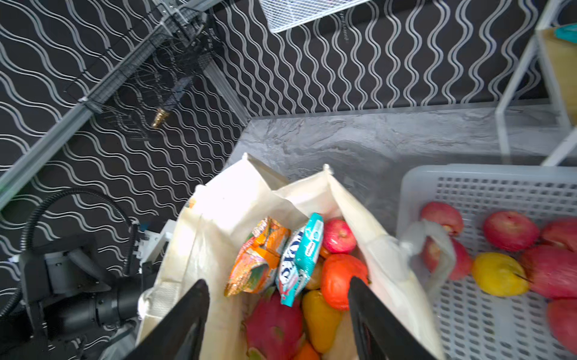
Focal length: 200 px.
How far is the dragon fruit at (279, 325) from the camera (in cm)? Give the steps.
Real size ≈ 9.0 cm
Endpoints: (245, 325), (302, 325)
Apparent size = 302 - 245 = 57 px
Depth = focal length * real size / apparent size = 200 * 9.0 / 57 = 31.6 cm
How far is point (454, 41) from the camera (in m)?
0.42
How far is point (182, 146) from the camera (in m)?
0.70
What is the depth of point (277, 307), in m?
0.31
